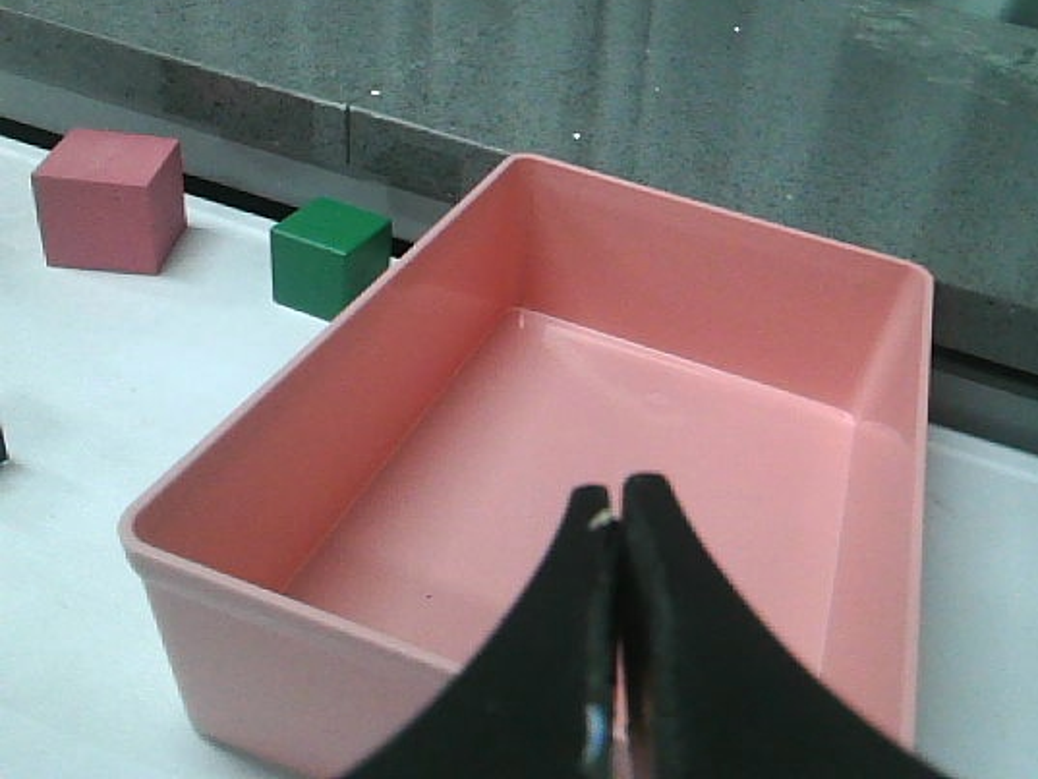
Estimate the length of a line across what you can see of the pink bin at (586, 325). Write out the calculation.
True span ≈ 27.9 cm
Edge pixels: (160, 482), (924, 436)
Span in the image = sqrt((924 - 160)^2 + (482 - 436)^2) = 765 px
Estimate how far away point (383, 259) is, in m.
0.562
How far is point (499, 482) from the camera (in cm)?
45.4
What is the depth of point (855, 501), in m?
0.462
